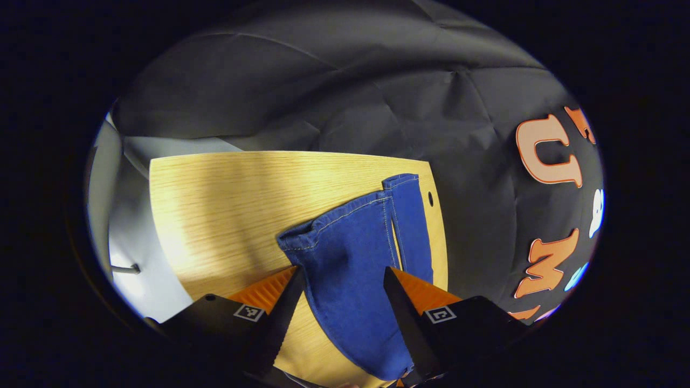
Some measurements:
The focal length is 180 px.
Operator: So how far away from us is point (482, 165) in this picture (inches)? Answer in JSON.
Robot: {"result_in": 20.0}
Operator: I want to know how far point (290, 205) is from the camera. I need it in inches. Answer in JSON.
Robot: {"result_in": 6.3}
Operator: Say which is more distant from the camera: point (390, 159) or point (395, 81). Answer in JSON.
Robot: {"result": "point (395, 81)"}
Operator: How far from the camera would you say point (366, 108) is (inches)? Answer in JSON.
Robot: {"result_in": 24.7}
